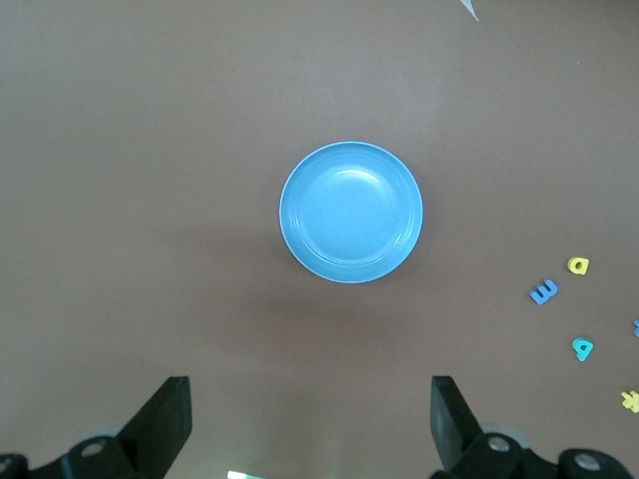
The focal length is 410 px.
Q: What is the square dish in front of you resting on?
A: It's round, on a plain grey-brown surface.
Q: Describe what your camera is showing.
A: A blue plate lies on a plain grey-brown surface, with small colourful letter-like pieces to the right and two black gripper fingers at the bottom.
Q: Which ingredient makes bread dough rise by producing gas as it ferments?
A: Yeast
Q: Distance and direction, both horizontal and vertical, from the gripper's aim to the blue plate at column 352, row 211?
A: right 2.9 centimetres and up 5.4 centimetres
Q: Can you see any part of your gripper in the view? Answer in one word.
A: Yes
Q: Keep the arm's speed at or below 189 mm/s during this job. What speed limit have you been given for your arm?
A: 189 mm/s
